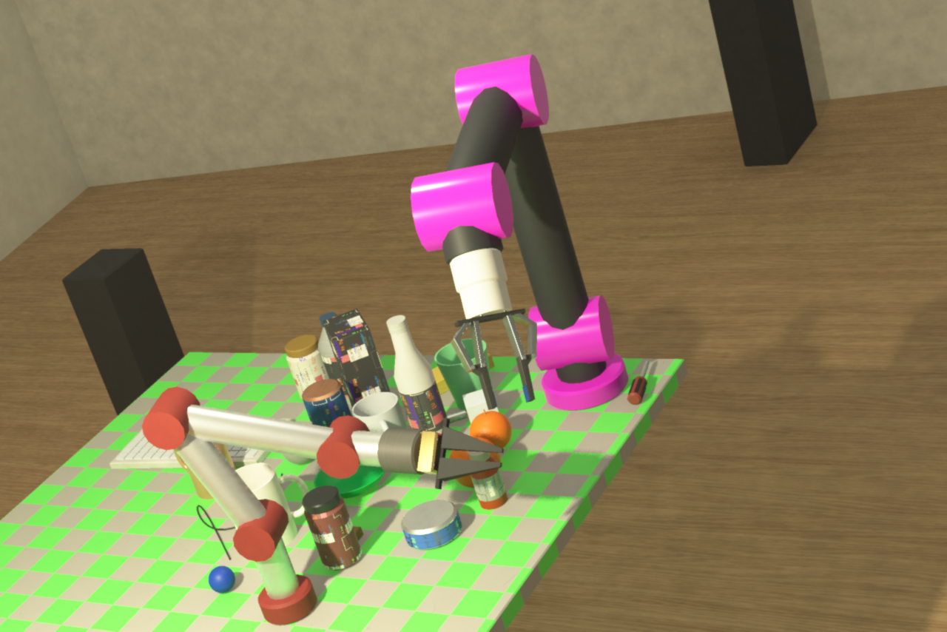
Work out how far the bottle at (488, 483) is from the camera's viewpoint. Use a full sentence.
In camera coordinates, the bottle at (488, 483) has a depth of 2.61 m.
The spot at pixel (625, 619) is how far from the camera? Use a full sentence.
The distance from the camera to the spot at pixel (625, 619) comes out to 3.52 m.
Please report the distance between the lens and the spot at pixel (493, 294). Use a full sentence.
From the viewpoint of this photo, the spot at pixel (493, 294) is 2.39 m away.
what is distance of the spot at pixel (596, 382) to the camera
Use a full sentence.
In this image, the depth of the spot at pixel (596, 382) is roughly 2.82 m.
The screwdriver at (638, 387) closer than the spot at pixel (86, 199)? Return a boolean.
true
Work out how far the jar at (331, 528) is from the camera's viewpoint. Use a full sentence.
Seen from the camera, the jar at (331, 528) lies at a depth of 2.56 m.
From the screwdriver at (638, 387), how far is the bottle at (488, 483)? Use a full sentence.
Measured in 3D, the distance from the screwdriver at (638, 387) to the bottle at (488, 483) is 0.33 m.
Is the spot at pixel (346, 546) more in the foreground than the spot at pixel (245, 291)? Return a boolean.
true
